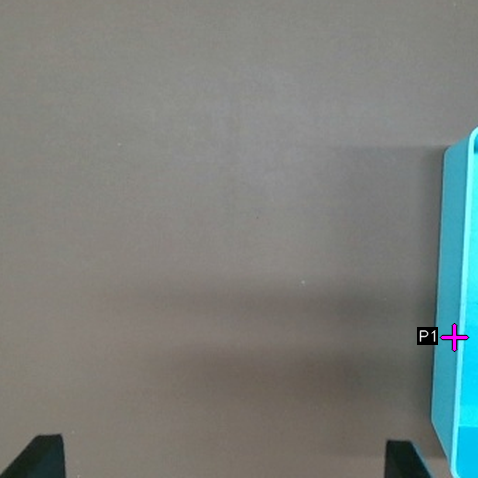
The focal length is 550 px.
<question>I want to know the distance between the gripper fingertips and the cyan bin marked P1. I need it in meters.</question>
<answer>0.384m.</answer>
